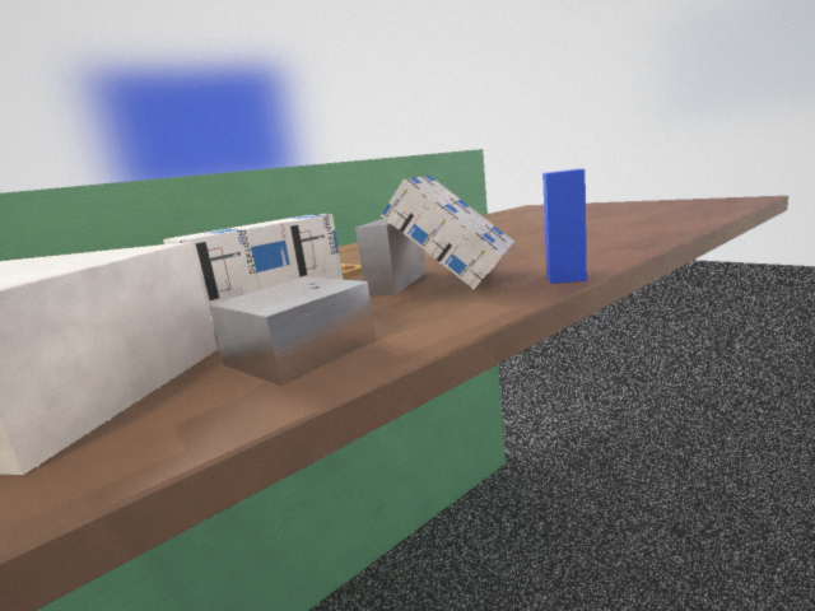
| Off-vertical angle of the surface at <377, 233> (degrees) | 1 |
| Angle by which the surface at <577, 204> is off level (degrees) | 90 |
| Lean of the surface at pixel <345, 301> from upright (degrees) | 0 |
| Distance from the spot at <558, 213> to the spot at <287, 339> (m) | 0.291 |
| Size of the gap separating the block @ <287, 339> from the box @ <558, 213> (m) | 0.205 |
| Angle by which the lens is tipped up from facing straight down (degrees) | 74 |
